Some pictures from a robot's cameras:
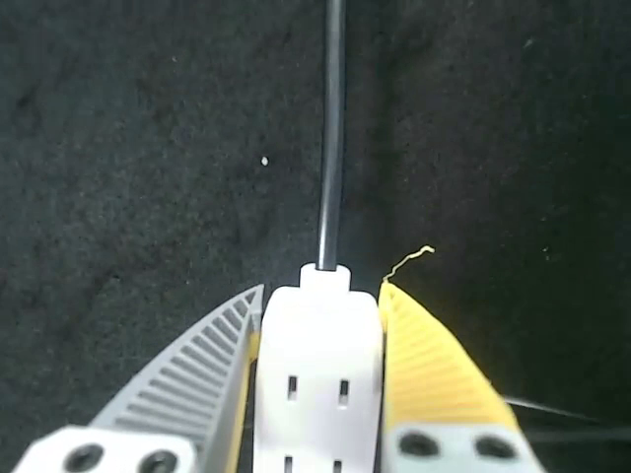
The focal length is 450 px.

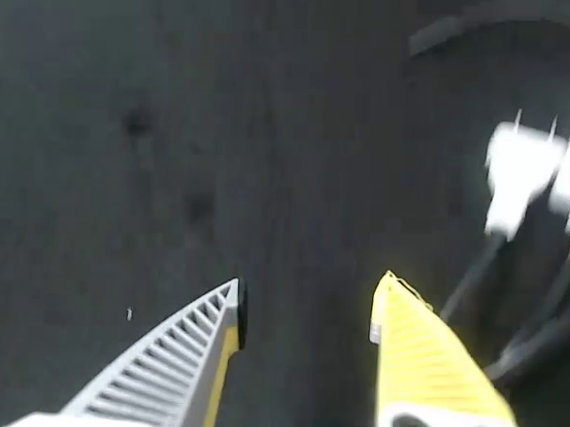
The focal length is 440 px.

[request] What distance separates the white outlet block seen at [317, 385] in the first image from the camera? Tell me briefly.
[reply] About 105mm.
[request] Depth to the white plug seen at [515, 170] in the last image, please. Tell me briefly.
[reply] Estimated at 166mm.
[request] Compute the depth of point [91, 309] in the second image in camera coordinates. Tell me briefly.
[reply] About 175mm from the camera.
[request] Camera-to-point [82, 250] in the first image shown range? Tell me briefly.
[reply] It's about 141mm away.
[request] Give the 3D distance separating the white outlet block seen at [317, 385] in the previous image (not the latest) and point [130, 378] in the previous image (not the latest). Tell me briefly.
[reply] I'd say 76mm.
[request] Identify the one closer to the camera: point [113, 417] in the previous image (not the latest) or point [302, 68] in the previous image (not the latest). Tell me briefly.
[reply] Going with point [113, 417] in the previous image (not the latest).
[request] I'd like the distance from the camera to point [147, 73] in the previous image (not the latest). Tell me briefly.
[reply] I'd say 132mm.
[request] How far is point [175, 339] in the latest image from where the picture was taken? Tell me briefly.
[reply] About 101mm.
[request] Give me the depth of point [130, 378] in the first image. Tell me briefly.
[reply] It's roughly 149mm from the lens.
